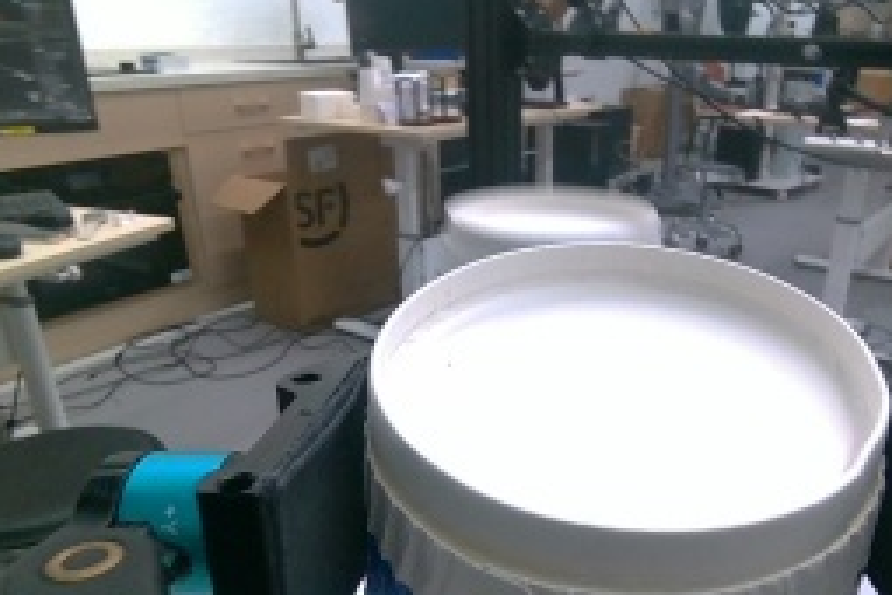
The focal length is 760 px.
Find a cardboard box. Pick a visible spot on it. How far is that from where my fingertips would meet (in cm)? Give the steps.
Where the fingertips would meet: at (603, 448), depth: about 11.4 cm
Cardboard box: at (306, 225), depth: about 249.9 cm
Ahead = object depth - fingertip depth = 249.9 - 11.4 = 238.5 cm
Right of the fingertips: about -77.8 cm
Down from the fingertips: about -57.7 cm
Total distance = sqrt(ahead^2 + right^2 + down^2) = sqrt(238.5^2 + (-77.8)^2 + (-57.7)^2) = 257.4 cm
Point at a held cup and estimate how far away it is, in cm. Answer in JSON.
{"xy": [620, 558], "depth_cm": 7.0}
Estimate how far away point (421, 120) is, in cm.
224.4
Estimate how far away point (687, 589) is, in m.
0.071
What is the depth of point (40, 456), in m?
1.127
